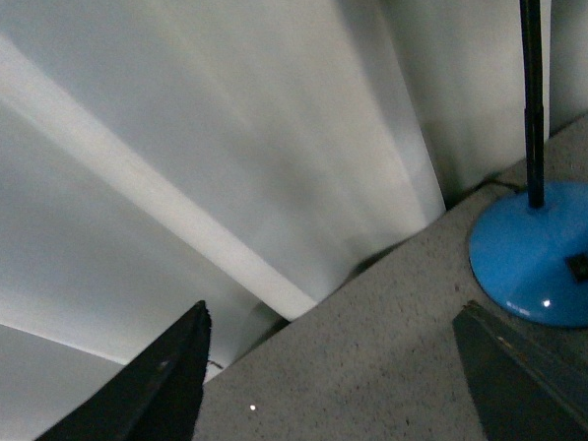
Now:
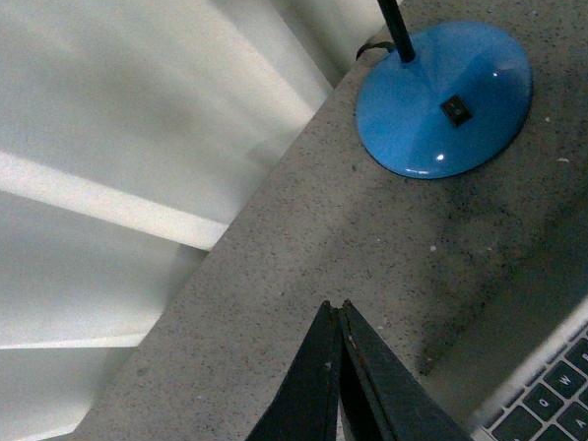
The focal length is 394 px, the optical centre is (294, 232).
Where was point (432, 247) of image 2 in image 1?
hidden
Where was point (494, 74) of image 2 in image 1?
out of view
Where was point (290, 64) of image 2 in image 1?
[422, 180]
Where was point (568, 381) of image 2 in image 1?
out of view
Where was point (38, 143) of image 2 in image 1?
[210, 197]
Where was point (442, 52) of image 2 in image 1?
[571, 209]
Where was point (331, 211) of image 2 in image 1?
[425, 321]
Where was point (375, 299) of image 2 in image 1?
[455, 425]
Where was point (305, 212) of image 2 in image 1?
[398, 314]
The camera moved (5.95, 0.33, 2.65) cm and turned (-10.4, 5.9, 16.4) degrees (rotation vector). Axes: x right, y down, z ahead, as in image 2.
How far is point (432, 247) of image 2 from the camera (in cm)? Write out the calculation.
Match in image 1: hidden, so can't triangulate
Estimated depth: about 30.6 cm
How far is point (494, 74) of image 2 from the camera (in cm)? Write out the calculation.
Match in image 1: out of view, so can't triangulate
Estimated depth: about 29.7 cm
